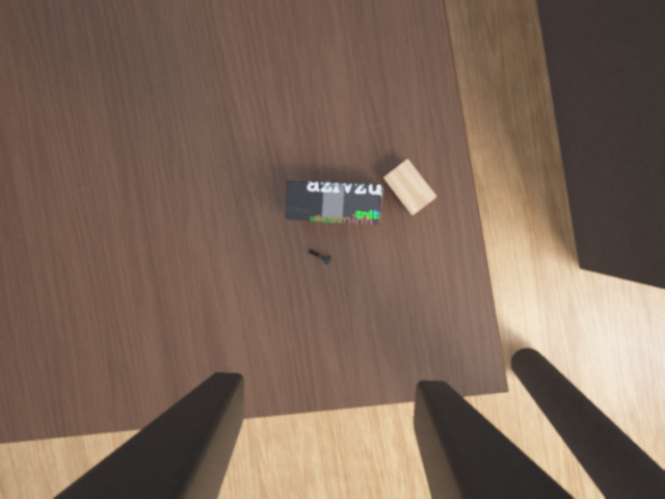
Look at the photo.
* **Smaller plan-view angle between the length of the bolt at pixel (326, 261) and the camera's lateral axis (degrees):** 26
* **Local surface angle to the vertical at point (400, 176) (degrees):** 90
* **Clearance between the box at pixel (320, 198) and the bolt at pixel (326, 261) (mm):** 28
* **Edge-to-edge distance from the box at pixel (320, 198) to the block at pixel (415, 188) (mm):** 7
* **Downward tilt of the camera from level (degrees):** 80
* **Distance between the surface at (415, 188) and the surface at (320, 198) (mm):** 87
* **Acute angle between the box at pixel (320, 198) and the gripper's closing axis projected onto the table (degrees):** 1
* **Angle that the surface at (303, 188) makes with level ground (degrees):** 0
